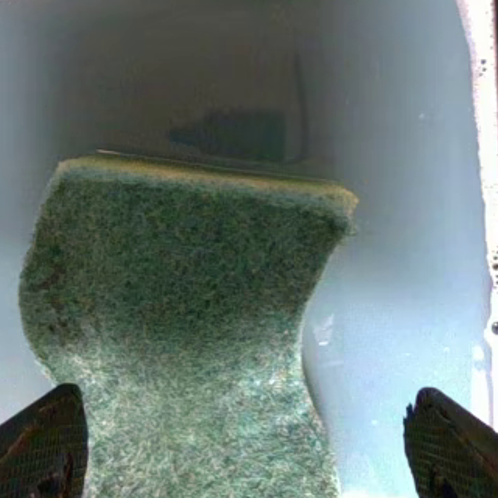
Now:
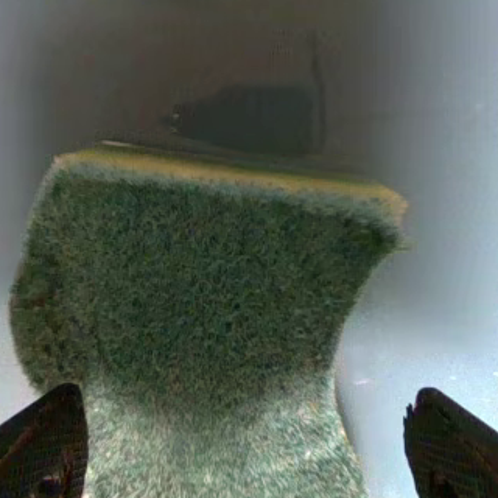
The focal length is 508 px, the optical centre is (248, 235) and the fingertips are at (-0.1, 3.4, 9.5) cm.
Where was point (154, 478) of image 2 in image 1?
[144, 441]
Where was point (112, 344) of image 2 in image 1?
[108, 321]
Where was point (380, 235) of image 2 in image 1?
[333, 224]
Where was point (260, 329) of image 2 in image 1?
[235, 306]
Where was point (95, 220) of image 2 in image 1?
[94, 214]
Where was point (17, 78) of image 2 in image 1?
[25, 95]
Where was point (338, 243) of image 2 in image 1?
[299, 232]
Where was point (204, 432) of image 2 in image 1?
[188, 396]
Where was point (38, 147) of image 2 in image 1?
[42, 152]
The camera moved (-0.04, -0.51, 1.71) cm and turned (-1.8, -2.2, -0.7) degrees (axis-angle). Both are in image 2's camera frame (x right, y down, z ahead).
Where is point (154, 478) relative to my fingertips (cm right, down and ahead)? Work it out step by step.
Same point in image 1: (144, 441)
Lens distortion: small
Without the rotation = (144, 441) rotated by (1.8, 2.2, 0.7) degrees = (163, 420)
Shift in y = 420 - 478 = -58 px
Pixels from centre = 420 - 235 = 185 px
Depth = (focal length * move down - pixels from centre * move ahead) / shift = (508 * (-0.51) - 185 * 1.71) / (-58) = (-259.08 - 316.35) / (-58) = -575.43 / (-58) = 9.9 cm
Right of the camera = (x - centre x) * depth / focal length = (154 - 248) * 9.9 / 508 = -1.8 cm
Down from the camera = (y - centre y) * depth / focal length = (478 - 235) * 9.9 / 508 = 4.7 cm
Offset = (right, down, depth) - fingertips = (-1.8, 4.7, 9.9) - (-0.1, 3.4, 9.5) = (-1.7, 1.3, 0.4) cm
Is that point where the fingertips would close? maybe
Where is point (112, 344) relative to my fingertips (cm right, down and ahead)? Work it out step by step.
Same point in image 1: (108, 321)
Lens distortion: small
Without the rotation = (108, 321) rotated by (1.8, 2.2, 0.7) degrees = (128, 302)
Shift in y = 302 - 344 = -42 px
Pixels from centre = 302 - 235 = 67 px
Depth = (focal length * move down - pixels from centre * move ahead) / shift = (508 * (-0.51) - 67 * 1.71) / (-42) = (-259.08 - 114.57) / (-42) = -373.65 / (-42) = 8.9 cm
Right of the camera = (x - centre x) * depth / focal length = (112 - 248) * 8.9 / 508 = -2.4 cm
Down from the camera = (y - centre y) * depth / focal length = (344 - 235) * 8.9 / 508 = 1.9 cm
Offset = (right, down, depth) - fingertips = (-2.4, 1.9, 8.9) - (-0.1, 3.4, 9.5) = (-2.3, -1.5, -0.6) cm
Is that point where the fingertips would close? maybe
